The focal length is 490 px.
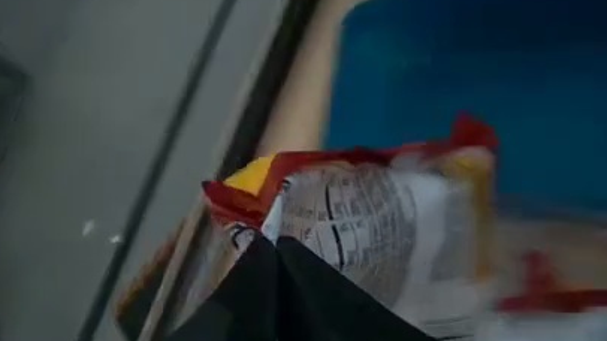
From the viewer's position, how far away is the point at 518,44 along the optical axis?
33.8cm

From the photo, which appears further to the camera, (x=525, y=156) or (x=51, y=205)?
(x=51, y=205)

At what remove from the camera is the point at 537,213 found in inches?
11.58

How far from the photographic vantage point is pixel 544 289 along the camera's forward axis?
27.7cm

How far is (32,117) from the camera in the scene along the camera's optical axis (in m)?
2.182

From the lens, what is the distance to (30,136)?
6.978ft

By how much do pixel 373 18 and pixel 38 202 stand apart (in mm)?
1986

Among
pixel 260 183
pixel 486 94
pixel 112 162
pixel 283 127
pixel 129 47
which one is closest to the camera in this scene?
pixel 260 183

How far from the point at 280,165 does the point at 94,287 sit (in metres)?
1.676

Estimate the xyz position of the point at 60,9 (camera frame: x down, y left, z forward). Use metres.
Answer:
(-0.863, 1.298, 2.447)

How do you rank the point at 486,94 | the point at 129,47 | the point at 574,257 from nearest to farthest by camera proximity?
the point at 574,257 → the point at 486,94 → the point at 129,47

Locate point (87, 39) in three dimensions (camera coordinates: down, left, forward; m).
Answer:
(-0.634, 1.043, 2.228)

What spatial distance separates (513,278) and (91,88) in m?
2.113

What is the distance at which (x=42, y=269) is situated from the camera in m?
1.738

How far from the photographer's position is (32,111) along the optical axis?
2.200 meters

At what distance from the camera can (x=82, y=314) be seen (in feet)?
5.161

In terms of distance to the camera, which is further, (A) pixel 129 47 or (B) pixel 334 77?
(A) pixel 129 47

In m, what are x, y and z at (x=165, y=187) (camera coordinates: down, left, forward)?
(0.061, 0.491, 1.666)

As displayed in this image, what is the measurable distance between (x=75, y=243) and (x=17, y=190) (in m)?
0.541

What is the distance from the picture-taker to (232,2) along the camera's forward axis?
1.882 metres

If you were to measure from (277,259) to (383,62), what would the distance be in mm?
279

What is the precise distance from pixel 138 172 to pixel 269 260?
5.737 ft
